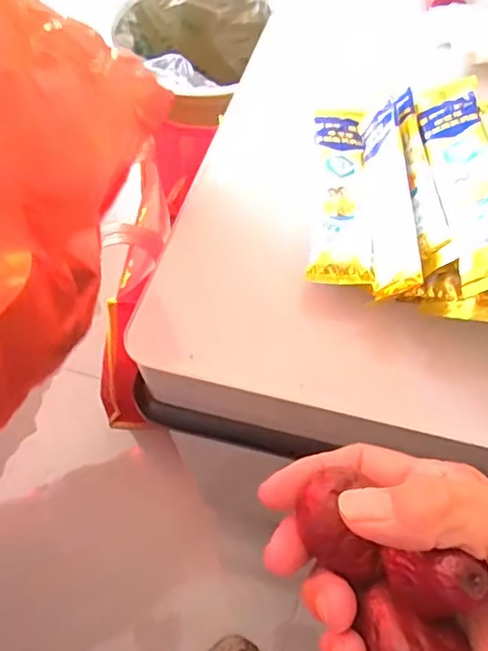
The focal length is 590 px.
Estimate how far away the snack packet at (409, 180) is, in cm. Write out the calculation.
Opposite edges: (401, 93), (416, 292)
True size ≈ 12.7 cm
Apparent size = sqrt((416 - 401)^2 + (292 - 93)^2) = 200 px
Distance from the camera = focal length * true size / apparent size = 590 * 12.7 / 200 = 37.5 cm
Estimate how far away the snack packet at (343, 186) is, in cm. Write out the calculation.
Opposite edges: (340, 108), (339, 285)
True size ≈ 12.1 cm
Apparent size = sqrt((340 - 339)^2 + (285 - 108)^2) = 177 px
Distance from the camera = focal length * true size / apparent size = 590 * 12.1 / 177 = 40.3 cm
